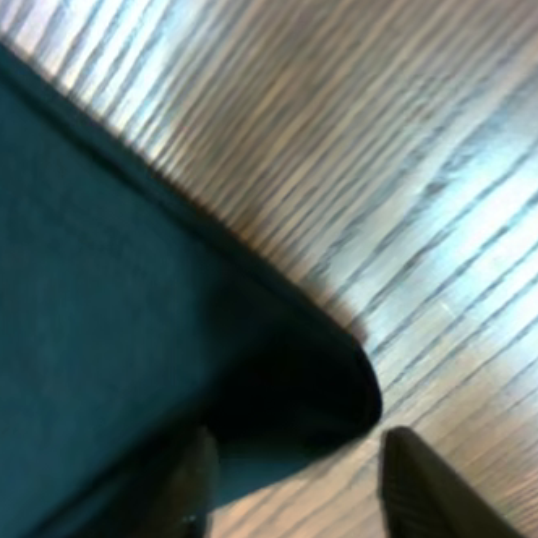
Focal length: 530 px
Query: How far must you still advance to be level with the black cloth located at (34,320) in mm?
Result: 54
Query: hmm, the black cloth located at (34,320)... left of my hand or right?
Result: left
